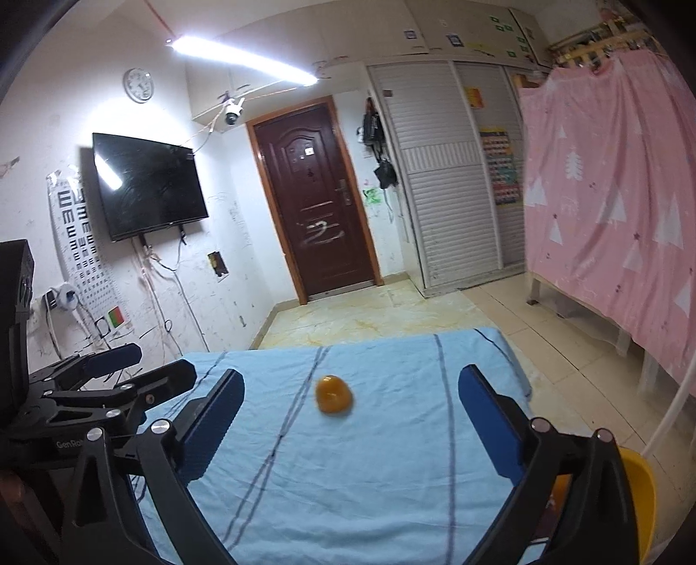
how far is the surface at (187, 317) from the surface at (391, 124) in real life
(in metres) Return JSON.
Answer: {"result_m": 1.92}
What's the range from the camera to the surface at (319, 199), in metres? Return JSON.
Answer: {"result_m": 2.50}
Length of the straight line joining the surface at (319, 199) and the surface at (443, 337), in metres? Return JSON.
Answer: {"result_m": 2.43}
Depth reading at the surface at (450, 144), in metres? Return JSON.
Answer: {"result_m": 1.75}
Using depth, how far is the surface at (450, 144) from the surface at (369, 275), in metres? Return JSON.
Answer: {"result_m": 1.54}
Tell me the distance from the viewpoint to the surface at (369, 275). (in metres) Return JSON.
Answer: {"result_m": 2.78}
